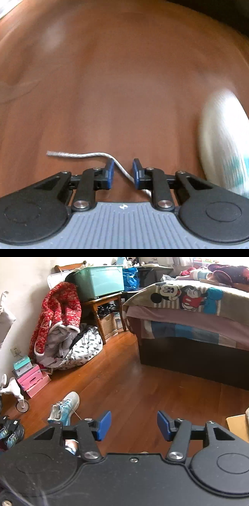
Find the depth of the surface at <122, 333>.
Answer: around 143.3 cm
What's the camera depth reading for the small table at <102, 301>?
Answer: around 110.7 cm
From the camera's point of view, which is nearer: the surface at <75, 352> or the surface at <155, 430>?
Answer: the surface at <155, 430>
